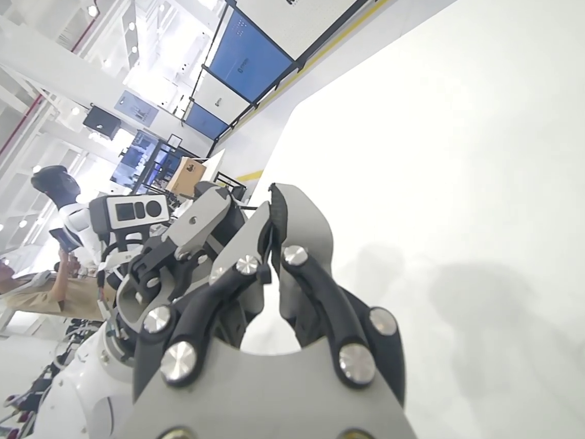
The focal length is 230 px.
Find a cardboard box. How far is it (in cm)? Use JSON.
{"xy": [189, 172], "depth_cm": 169.8}
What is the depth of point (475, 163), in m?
0.21
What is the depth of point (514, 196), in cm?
18.0
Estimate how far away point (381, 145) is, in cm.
32.0
